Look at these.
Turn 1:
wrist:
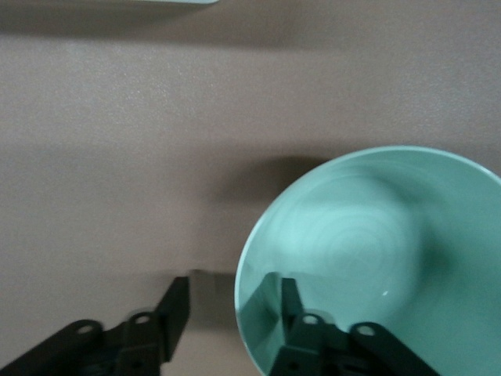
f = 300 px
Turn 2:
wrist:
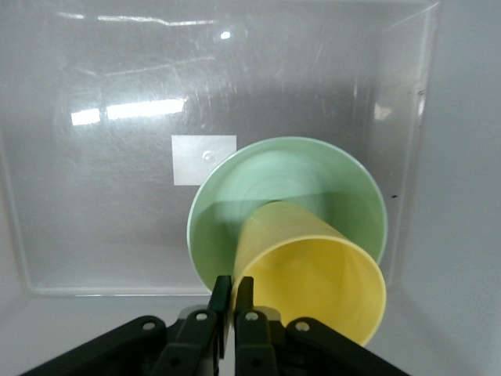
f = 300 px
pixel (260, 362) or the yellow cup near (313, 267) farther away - the yellow cup near (313, 267)
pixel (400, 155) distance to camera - 22.1 cm
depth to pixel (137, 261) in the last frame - 23.4 cm
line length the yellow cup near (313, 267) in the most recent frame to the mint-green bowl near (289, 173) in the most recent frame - 7.0 cm
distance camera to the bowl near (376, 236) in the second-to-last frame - 15.9 cm
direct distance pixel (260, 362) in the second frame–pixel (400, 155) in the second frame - 18.8 cm
